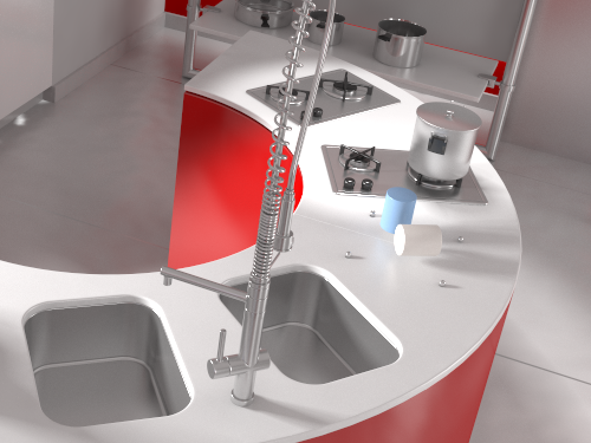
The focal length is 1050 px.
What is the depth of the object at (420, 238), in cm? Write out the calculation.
Endpoints: (393, 240), (442, 240)
Real span ≈ 12.5 cm
Apparent span = 442 - 393 = 49 px
Distance = focal length · real span / apparent span = 1050 · 12.5 / 49 = 267.9 cm
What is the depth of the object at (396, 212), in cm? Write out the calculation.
Endpoints: (401, 186), (392, 233)
Real span ≈ 12.7 cm
Apparent span = √((401 - 392)² + (233 - 186)²) = 48 px
Distance = focal length · real span / apparent span = 1050 · 12.7 / 48 = 277.8 cm
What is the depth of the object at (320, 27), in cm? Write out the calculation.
Endpoints: (308, 27), (344, 27)
Real span ≈ 18.0 cm
Apparent span = 344 - 308 = 36 px
Distance = focal length · real span / apparent span = 1050 · 18.0 / 36 = 525.0 cm
